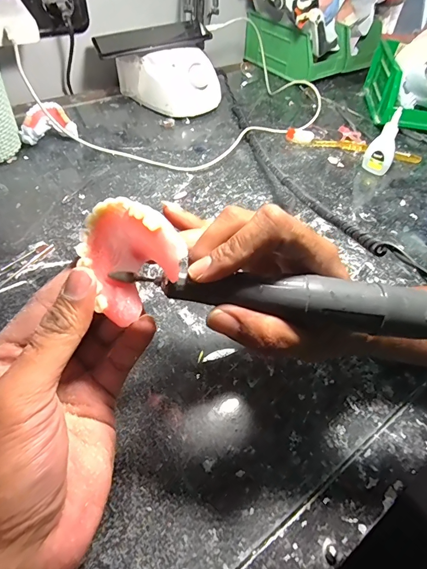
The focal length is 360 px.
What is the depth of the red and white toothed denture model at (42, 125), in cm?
45.4
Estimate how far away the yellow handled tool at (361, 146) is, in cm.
50.5
